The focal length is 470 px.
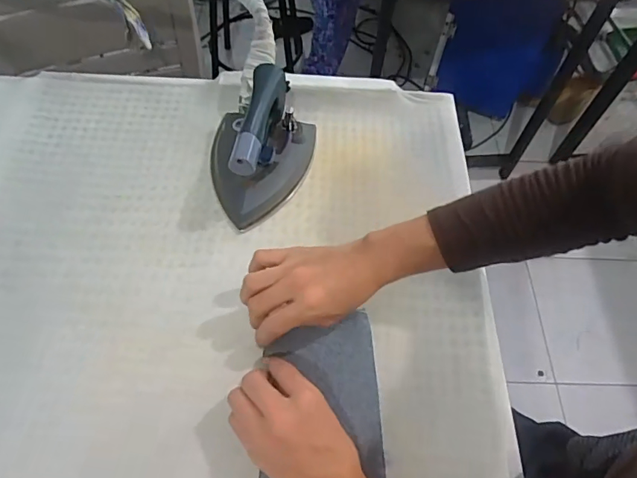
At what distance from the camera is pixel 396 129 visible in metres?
0.707

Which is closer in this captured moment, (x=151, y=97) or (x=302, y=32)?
(x=151, y=97)

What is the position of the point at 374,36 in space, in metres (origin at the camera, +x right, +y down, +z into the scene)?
(0.261, -0.935, 2.167)

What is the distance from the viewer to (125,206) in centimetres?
60.9

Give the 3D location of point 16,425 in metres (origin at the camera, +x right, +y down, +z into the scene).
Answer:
(-0.303, 0.187, 0.471)

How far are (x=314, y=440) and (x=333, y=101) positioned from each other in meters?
0.494

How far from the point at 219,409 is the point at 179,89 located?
489 mm

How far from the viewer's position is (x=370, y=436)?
0.473 meters

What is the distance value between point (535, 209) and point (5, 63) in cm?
92.3

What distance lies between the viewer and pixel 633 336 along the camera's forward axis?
4.521 ft

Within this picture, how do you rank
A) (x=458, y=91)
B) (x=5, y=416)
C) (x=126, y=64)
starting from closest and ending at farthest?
(x=5, y=416) → (x=126, y=64) → (x=458, y=91)

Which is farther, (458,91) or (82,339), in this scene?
(458,91)

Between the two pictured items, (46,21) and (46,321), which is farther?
(46,21)

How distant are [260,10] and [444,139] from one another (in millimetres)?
325

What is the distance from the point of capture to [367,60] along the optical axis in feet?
6.844

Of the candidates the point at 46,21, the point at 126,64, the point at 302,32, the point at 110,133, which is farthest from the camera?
the point at 302,32

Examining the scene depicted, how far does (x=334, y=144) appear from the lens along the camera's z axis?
682mm

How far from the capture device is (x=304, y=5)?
229.7 cm

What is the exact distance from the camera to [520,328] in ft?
4.597

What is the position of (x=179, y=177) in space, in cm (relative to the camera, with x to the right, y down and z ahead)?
(-19.1, -8.5, 64.3)

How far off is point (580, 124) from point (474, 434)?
1.484 m

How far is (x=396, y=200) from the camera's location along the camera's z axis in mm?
644

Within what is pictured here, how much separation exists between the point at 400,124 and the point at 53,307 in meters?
0.523
